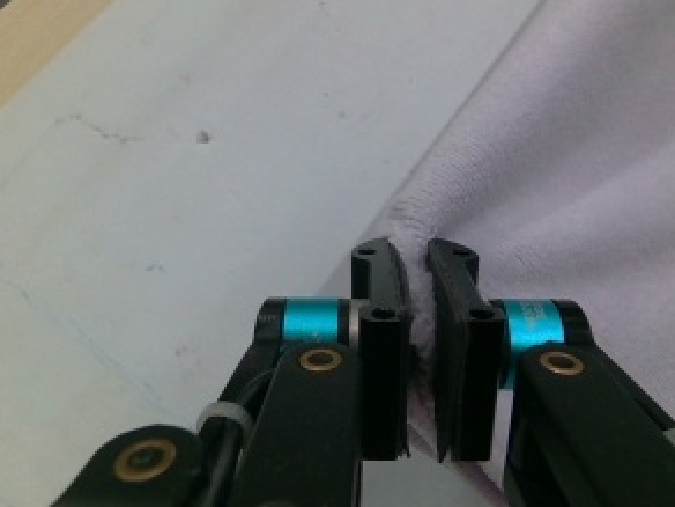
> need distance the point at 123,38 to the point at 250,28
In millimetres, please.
62 mm
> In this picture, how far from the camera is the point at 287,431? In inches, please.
2.3 in
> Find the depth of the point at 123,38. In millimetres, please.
241 mm
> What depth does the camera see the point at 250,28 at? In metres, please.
0.232 m
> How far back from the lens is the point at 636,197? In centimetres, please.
16.6 cm
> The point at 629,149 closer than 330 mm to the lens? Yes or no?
yes
